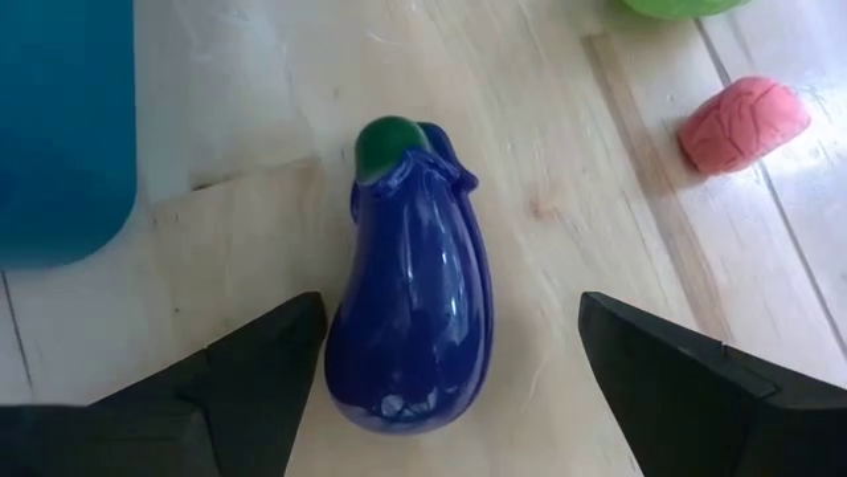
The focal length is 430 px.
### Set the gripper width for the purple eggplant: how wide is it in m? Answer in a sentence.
The purple eggplant has a width of 0.031 meters.

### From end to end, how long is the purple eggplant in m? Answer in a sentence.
In real life, the purple eggplant is about 0.069 meters long.

